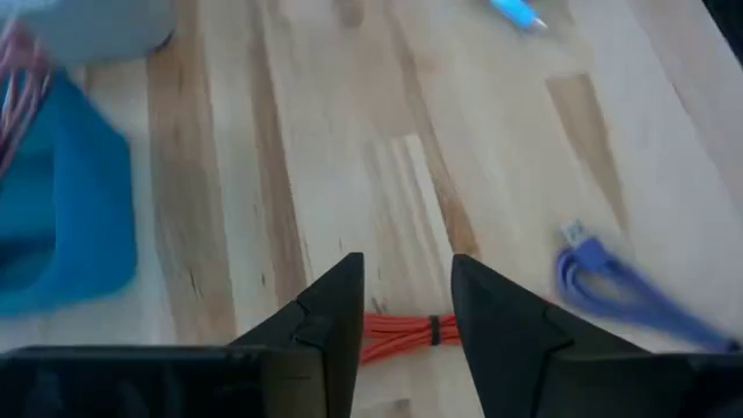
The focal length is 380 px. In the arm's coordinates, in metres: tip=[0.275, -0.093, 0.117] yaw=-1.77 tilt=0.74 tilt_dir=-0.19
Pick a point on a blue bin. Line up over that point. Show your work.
Blue bin: pixel (67, 249)
Spot straight below the gripper: (396, 320)
Error right in the image: about -0.151 m
Error up in the image: about 0.027 m
Image right, in the arm's axes = (cos(yaw), sin(yaw)) = (cos(-1.77), sin(-1.77)) = (-0.198, -0.980)
Image up, in the arm's axes = (-sin(yaw), cos(yaw)) = (0.980, -0.198)
Move = error right * image right + error up * image up = -0.151 * (-0.198, -0.980) + 0.027 * (0.980, -0.198) = (0.056, 0.143) m
Goal = tip + move = (0.275, -0.093) + (0.056, 0.143) = (0.331, 0.050) m
Distance to move = sqrt(0.056^2 + 0.143^2) = 0.154 m
Lined up before moving (within 0.02 m)? 0.154 >= 0.02, so no
